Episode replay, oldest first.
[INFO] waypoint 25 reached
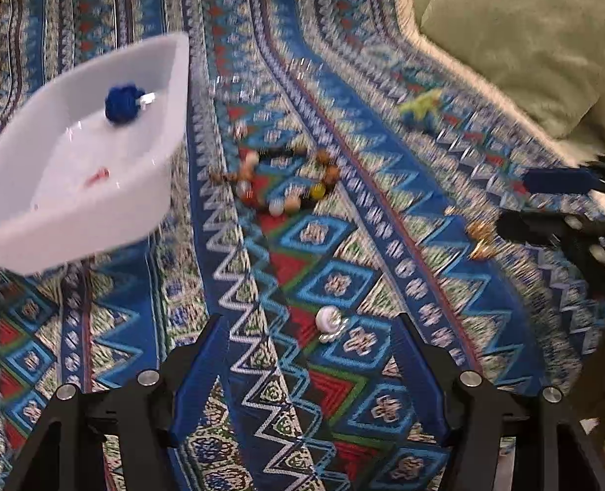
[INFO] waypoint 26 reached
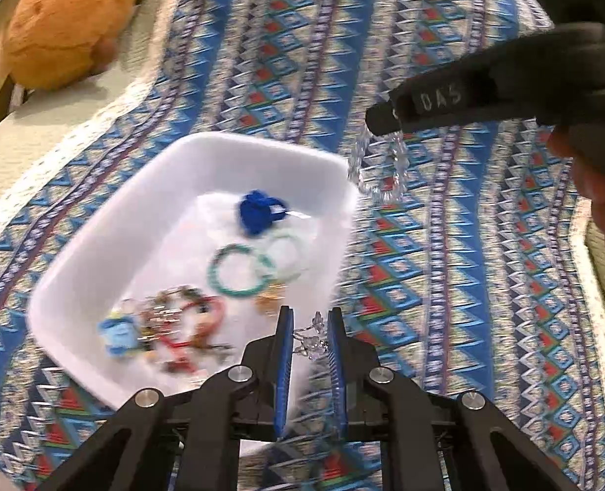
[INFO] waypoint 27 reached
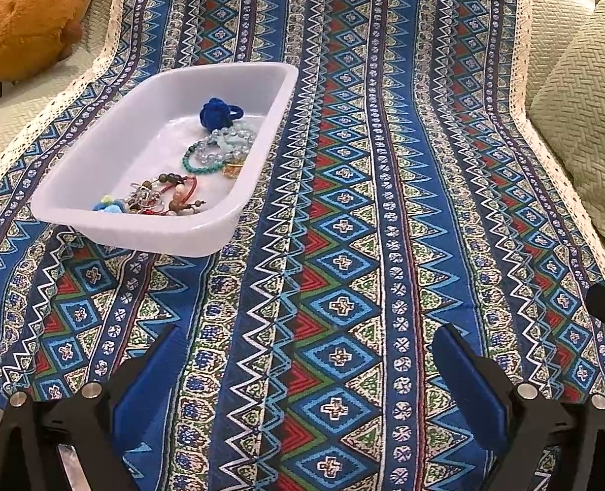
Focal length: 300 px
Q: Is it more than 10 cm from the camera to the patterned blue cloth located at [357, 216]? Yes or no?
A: yes
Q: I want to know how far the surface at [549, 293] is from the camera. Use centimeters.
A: 20.1 cm
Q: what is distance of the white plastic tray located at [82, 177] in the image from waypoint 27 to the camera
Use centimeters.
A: 23.8 cm
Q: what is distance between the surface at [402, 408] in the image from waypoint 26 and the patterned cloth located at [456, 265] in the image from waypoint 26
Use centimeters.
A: 28.8 cm
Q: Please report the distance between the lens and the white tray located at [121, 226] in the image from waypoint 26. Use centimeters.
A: 24.5 cm
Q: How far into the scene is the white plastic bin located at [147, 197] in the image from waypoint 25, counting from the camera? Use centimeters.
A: 13.9 cm
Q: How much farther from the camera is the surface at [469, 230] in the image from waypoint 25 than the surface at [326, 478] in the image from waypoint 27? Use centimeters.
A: 4.8 cm
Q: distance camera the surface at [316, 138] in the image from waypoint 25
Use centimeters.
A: 24.3 cm
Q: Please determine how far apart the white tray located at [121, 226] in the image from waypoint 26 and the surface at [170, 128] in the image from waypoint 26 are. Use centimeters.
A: 21.4 cm
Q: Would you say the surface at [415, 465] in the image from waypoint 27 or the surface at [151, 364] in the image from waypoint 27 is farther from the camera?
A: the surface at [415, 465] in the image from waypoint 27
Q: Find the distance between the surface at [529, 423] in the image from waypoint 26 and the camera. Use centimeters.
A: 18.2 cm
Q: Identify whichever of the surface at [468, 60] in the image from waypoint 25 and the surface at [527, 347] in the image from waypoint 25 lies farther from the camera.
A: the surface at [468, 60] in the image from waypoint 25
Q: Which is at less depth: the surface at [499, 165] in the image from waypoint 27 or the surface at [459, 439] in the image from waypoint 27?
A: the surface at [459, 439] in the image from waypoint 27
